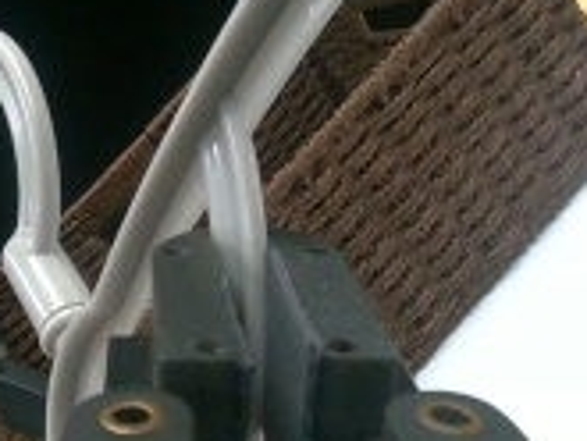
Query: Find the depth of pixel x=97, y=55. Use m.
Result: Estimated at 1.273 m.
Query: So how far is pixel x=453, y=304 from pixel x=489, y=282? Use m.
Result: My estimate is 0.021 m.
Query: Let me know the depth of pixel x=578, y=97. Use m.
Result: It's roughly 0.399 m from the lens.
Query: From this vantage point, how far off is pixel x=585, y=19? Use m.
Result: Estimated at 0.394 m.
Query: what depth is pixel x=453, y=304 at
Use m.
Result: That's 0.384 m.
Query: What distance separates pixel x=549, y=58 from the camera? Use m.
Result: Its depth is about 0.388 m.
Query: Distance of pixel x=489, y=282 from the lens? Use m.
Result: About 0.391 m.
